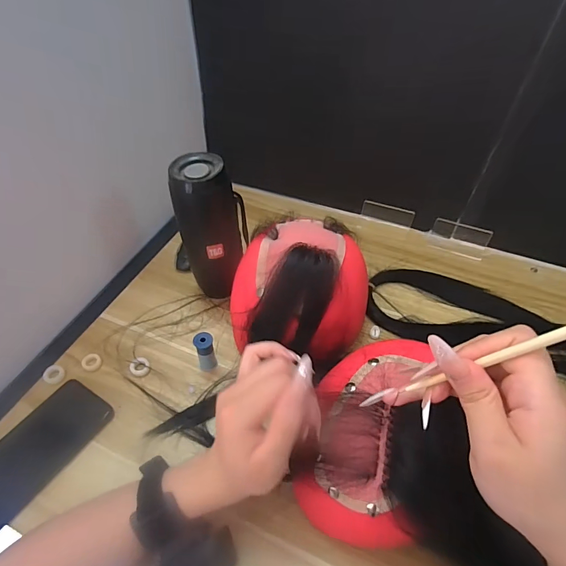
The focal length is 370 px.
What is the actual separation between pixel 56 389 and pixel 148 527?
0.235 meters

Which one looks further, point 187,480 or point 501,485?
point 187,480

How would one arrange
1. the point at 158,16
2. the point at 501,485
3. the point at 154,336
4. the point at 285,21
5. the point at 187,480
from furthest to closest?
the point at 285,21
the point at 158,16
the point at 154,336
the point at 187,480
the point at 501,485

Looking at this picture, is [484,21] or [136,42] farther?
[484,21]

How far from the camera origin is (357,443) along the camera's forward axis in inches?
10.83

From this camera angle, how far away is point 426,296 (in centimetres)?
53.4

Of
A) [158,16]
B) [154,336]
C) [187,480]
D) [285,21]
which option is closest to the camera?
[187,480]

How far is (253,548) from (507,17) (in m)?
0.690

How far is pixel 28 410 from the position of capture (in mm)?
388

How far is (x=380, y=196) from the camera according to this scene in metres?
0.647

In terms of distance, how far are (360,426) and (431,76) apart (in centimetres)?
53.1

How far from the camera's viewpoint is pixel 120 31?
48.0cm

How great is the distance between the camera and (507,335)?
0.702 ft

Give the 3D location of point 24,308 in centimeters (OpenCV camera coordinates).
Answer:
(-28.4, 3.1, 39.2)

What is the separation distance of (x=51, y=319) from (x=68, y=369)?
68 millimetres

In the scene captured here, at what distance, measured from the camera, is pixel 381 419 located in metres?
0.278

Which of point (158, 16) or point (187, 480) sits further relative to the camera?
point (158, 16)

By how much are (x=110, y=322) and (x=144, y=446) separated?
187 millimetres

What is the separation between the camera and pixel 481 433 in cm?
20.5

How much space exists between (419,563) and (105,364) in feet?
1.265

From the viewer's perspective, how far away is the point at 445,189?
24.41 inches

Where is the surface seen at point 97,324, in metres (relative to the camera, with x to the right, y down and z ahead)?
(-0.250, 0.058, 0.482)

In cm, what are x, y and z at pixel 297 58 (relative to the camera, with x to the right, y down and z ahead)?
(1.7, -31.8, 59.8)
